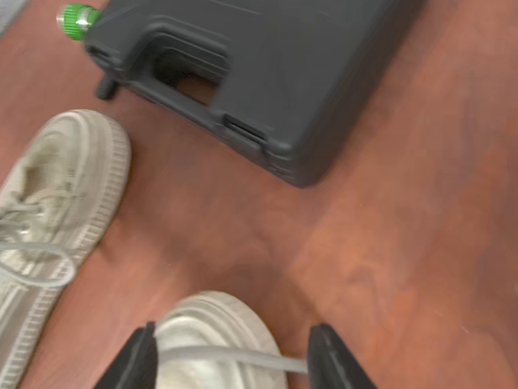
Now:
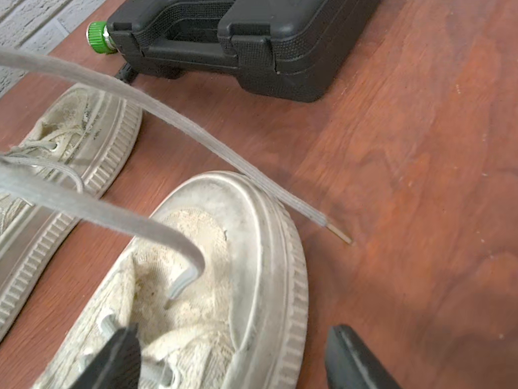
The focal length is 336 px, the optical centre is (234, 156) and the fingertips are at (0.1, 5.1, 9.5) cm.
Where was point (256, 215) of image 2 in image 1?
[243, 387]
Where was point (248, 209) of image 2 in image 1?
[235, 378]
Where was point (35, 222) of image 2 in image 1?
[30, 292]
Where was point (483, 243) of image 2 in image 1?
out of view
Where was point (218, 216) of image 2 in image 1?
[207, 385]
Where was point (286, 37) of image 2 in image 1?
[283, 155]
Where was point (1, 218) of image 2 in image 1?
out of view
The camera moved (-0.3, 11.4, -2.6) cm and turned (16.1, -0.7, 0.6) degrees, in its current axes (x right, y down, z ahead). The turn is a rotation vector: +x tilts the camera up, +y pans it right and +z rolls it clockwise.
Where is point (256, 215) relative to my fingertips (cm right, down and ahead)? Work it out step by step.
In image 1: (243, 387)
Lens distortion: small
Without the rotation = (243, 387) rotated by (-16.1, 0.7, -0.6) degrees = (254, 565)
Parallax in y = 565 − 215 = 350 px
Pixels from centre = 565 − 156 = 409 px
Depth = (focal length × move down − pixels from centre × move ahead) / parallax = (336 × 11.4 − 409 × (-2.6)) / 350 = (3830.4 − (-1063.4)) / 350 = 4893.8 / 350 = 14.0 cm
Right of the camera ≈ 0.9 cm
Down from the camera ≈ 2.3 cm
From the fingertips = (right, down, depth) − fingertips = (0.9, 2.3, 14.0) − (0.1, 5.1, 9.5) = (0.8, -2.8, 4.5) cm
If I closed now, would that point be between the fingertips? no
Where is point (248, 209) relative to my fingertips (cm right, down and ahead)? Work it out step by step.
In image 1: (235, 378)
Lens distortion: small
Without the rotation = (235, 378) rotated by (-16.1, 0.7, -0.6) degrees = (244, 550)
Parallax in y = 550 − 209 = 341 px
Pixels from centre = 550 − 156 = 394 px
Depth = (focal length × move down − pixels from centre × move ahead) / parallax = (336 × 11.4 − 394 × (-2.6)) / 341 = (3830.4 − (-1024.4)) / 341 = 4854.8 / 341 = 14.2 cm
Right of the camera = (x − centre x) × depth / focal length = (248 − 234) × 14.2 / 336 = 0.6 cm
Down from the camera = (y − centre y) × depth / focal length = (209 − 156) × 14.2 / 336 = 2.2 cm
From the fingertips = (right, down, depth) − fingertips = (0.6, 2.2, 14.2) − (0.1, 5.1, 9.5) = (0.5, -2.9, 4.7) cm
If I closed now, would that point be between the fingertips? no
